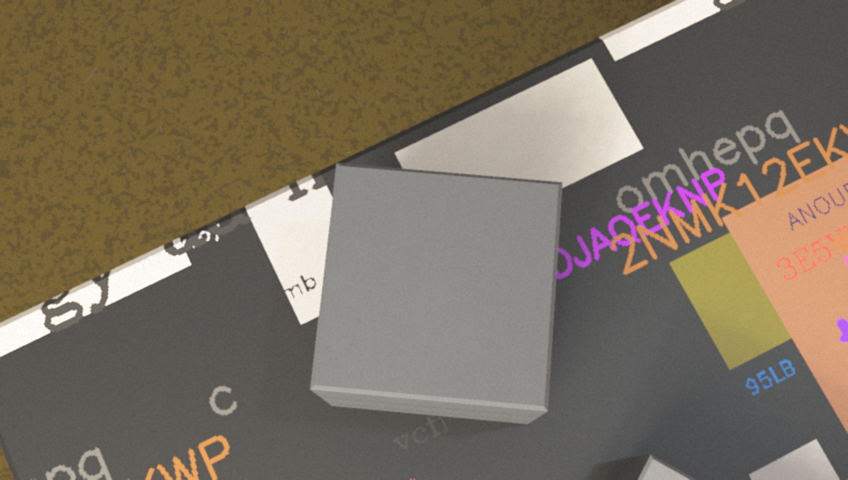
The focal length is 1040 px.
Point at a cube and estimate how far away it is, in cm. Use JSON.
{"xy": [438, 294], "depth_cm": 22.0}
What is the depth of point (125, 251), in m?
1.005
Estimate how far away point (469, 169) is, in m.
0.278
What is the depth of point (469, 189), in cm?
22.5
